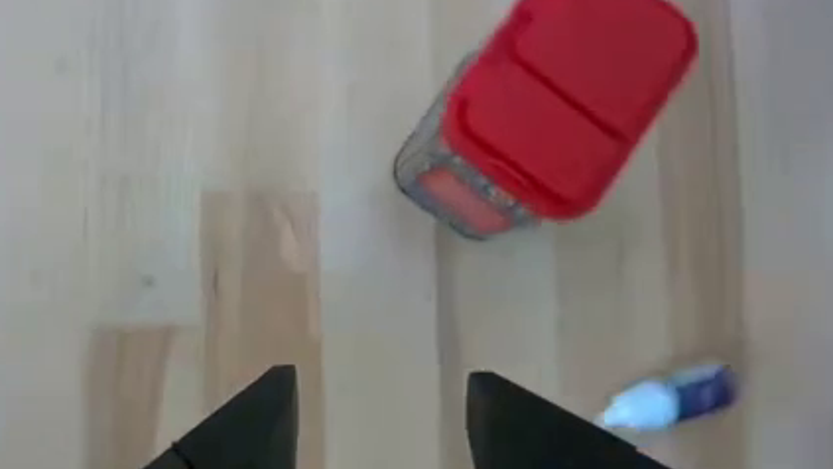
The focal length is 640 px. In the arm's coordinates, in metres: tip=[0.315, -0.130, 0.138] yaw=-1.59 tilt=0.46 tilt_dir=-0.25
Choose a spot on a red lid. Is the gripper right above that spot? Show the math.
Red lid: at (564, 89)
Spot straight below the gripper: (317, 369)
Error right in the image ≈ 0.056 m
Error up in the image ≈ 0.073 m
Image right, in the arm's axes = (cos(yaw), sin(yaw)) = (cos(-1.59), sin(-1.59)) = (-0.019, -1.000)
Image up, in the arm's axes = (-sin(yaw), cos(yaw)) = (1.000, -0.019)
Move = error right * image right + error up * image up = 0.056 * (-0.019, -1.000) + 0.073 * (1.000, -0.019) = (0.072, -0.057) m
New position = tip + move = (0.315, -0.130) + (0.072, -0.057) = (0.387, -0.187) m
Distance to move = sqrt(0.072^2 + (-0.057)^2) = 0.092 m
Lined up (within 0.02 m)? 0.092 >= 0.02, so no
